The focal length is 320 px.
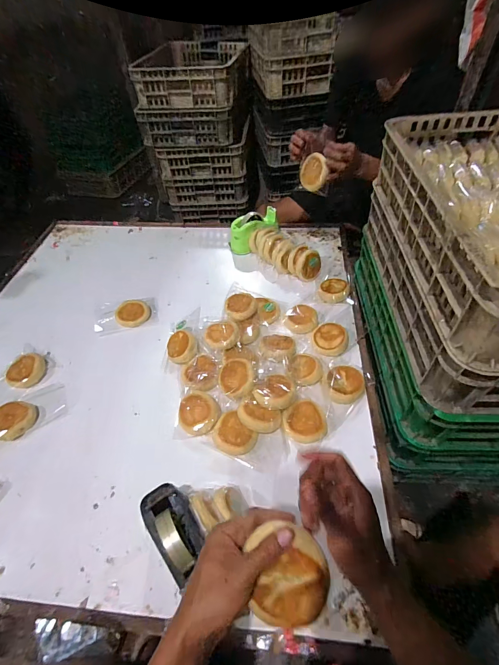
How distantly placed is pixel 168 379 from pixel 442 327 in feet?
2.015

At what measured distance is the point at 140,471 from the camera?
68.4 cm

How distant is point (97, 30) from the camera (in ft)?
3.973

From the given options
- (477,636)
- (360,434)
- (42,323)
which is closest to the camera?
(477,636)

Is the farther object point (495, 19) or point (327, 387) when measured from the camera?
point (495, 19)

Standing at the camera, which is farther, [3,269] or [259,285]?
[3,269]

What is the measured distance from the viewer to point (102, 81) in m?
1.308

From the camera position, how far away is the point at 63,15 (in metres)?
1.151

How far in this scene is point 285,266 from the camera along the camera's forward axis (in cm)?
102.5

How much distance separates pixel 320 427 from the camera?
67.7cm

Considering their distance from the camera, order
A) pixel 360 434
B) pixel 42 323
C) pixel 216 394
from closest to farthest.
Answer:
pixel 360 434
pixel 216 394
pixel 42 323

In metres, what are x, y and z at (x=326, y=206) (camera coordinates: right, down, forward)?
(0.314, -0.513, 1.285)

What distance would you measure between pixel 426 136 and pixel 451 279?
45.3 centimetres

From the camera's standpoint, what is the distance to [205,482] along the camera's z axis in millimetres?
676

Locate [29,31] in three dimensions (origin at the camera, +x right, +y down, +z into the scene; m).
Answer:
(-0.779, -1.065, 1.114)

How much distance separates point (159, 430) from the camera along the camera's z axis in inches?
28.77

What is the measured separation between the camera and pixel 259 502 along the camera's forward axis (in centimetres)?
64.8

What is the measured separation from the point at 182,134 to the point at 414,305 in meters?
1.333

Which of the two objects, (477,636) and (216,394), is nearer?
(477,636)

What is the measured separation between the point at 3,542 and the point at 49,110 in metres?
1.512

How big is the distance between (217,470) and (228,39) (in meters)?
1.875

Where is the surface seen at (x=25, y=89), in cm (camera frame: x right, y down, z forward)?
(-85.9, -93.2, 120.7)

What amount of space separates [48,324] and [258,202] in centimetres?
114.5
